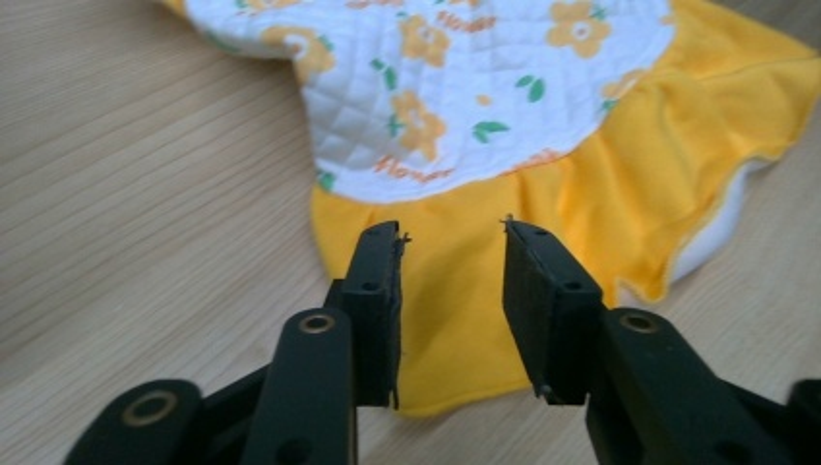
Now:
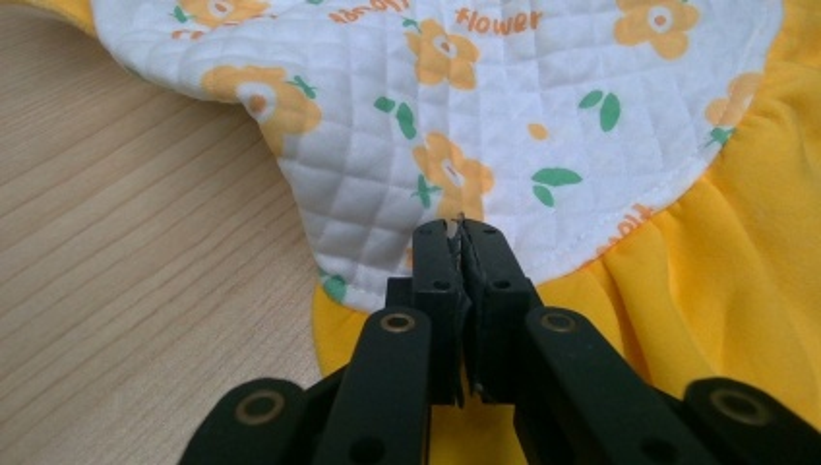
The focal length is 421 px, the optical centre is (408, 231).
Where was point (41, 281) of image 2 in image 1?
[136, 175]
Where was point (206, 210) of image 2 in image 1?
[249, 139]
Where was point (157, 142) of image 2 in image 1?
[216, 93]
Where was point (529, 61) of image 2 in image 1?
[485, 51]
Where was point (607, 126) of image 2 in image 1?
[533, 99]
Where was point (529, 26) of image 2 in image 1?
[487, 26]
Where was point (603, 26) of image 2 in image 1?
[539, 31]
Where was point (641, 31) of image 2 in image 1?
[567, 38]
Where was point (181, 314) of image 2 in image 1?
[230, 203]
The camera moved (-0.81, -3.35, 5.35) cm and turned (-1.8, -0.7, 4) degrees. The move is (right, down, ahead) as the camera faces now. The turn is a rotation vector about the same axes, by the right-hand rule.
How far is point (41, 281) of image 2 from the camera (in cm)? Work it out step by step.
Same point in image 1: (136, 175)
Lens distortion: small
With the camera's turn undone = (136, 175) rotated by (1.8, 0.7, -4) degrees = (138, 181)
Parallax in y = 181 - 281 = -100 px
Pixels from centre = 181 - 231 = -50 px
Depth = (focal length * move down - pixels from centre * move ahead) / parallax = (421 * (-3.35) - (-50) * 5.35) / (-100) = (-1410.35 - (-267.5)) / (-100) = -1142.85 / (-100) = 11.4 cm
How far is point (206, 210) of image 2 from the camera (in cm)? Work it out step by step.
Same point in image 1: (249, 139)
Lens distortion: small
With the camera's turn undone = (249, 139) rotated by (1.8, 0.7, -4) degrees = (247, 137)
Parallax in y = 137 - 210 = -73 px
Pixels from centre = 137 - 231 = -94 px
Depth = (focal length * move down - pixels from centre * move ahead) / parallax = (421 * (-3.35) - (-94) * 5.35) / (-73) = (-1410.35 - (-502.9)) / (-73) = -907.45 / (-73) = 12.4 cm
